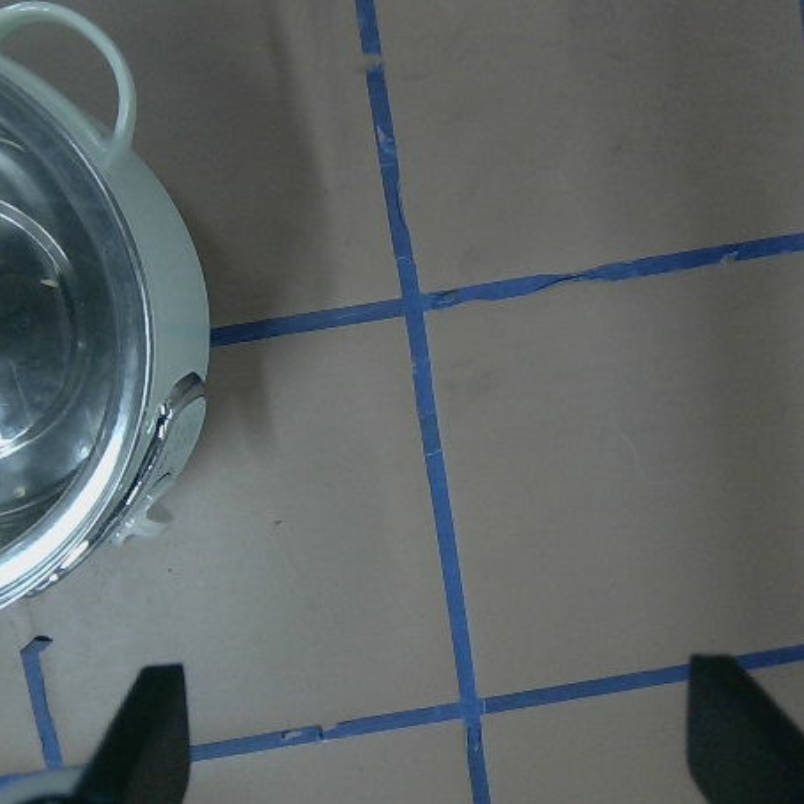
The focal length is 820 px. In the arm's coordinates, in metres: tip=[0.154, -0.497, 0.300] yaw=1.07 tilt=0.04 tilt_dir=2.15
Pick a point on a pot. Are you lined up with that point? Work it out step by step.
Pot: at (6, 314)
Spot straight below the gripper: (384, 454)
Offset right in the image ≈ -0.188 m
Offset up in the image ≈ 0.079 m
Image right, in the arm's axes = (cos(yaw), sin(yaw)) = (cos(1.07), sin(1.07)) = (0.480, 0.877)
Image up, in the arm's axes = (-sin(yaw), cos(yaw)) = (-0.877, 0.480)
Move = offset right × image right + offset up × image up = -0.188 × (0.480, 0.877) + 0.079 × (-0.877, 0.480) = (-0.160, -0.127) m
New position = tip + move = (0.154, -0.497) + (-0.160, -0.127) = (-0.006, -0.624) m
Distance to move = √((-0.160)² + (-0.127)²) = 0.204 m
Lined up (within 0.02 m)? 0.204 ≥ 0.02, so no
